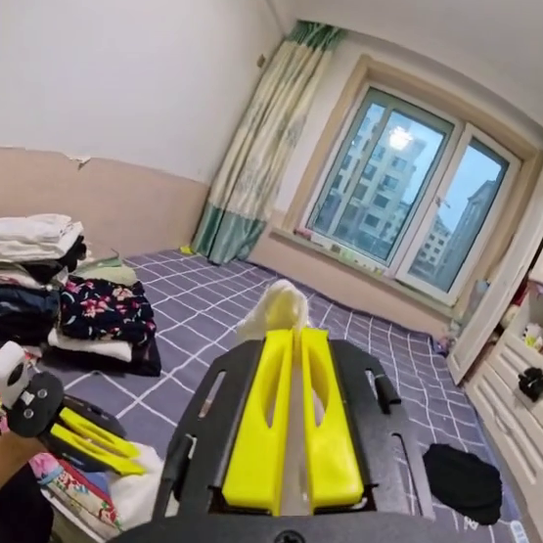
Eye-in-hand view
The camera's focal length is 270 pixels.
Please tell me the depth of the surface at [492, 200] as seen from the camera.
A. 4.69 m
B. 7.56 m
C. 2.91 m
C
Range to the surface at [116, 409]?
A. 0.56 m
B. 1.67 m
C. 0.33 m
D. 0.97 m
D
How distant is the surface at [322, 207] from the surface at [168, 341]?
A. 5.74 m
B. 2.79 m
B
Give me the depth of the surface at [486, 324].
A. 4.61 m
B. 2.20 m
B
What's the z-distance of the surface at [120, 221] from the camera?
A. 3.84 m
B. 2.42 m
B
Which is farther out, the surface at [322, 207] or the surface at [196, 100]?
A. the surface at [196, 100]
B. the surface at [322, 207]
B
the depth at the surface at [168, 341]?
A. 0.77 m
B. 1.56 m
B
